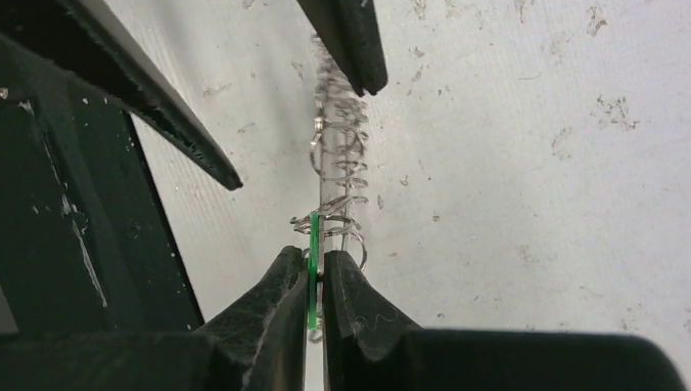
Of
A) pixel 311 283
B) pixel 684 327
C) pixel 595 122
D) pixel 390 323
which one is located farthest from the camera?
pixel 684 327

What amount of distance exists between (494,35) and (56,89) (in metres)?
0.32

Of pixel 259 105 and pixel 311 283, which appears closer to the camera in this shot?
pixel 311 283

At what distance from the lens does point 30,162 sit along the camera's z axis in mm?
314

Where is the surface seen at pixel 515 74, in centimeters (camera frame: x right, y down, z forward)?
(12.6, -9.0, 33.6)

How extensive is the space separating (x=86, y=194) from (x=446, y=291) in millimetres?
283

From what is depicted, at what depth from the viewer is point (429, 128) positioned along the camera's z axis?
335mm

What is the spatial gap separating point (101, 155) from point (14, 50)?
0.311 feet

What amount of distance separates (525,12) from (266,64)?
195 mm

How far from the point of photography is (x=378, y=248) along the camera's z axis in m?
0.34

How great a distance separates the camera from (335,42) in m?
0.13

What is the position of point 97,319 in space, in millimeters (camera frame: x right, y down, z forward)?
(-191, 96, 329)

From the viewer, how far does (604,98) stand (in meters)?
0.34

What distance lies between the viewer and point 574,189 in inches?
13.73

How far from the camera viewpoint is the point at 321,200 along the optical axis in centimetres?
32.4

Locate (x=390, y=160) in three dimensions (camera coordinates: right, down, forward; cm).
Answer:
(3.4, -2.6, 33.5)

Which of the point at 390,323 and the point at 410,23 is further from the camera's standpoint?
the point at 410,23

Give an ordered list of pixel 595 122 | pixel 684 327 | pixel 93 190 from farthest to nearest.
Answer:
1. pixel 684 327
2. pixel 595 122
3. pixel 93 190

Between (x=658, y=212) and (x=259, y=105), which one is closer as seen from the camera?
(x=259, y=105)

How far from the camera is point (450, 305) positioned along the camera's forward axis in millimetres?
350

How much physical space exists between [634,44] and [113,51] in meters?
0.37

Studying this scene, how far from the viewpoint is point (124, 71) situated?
95 millimetres

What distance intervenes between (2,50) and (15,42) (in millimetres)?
298
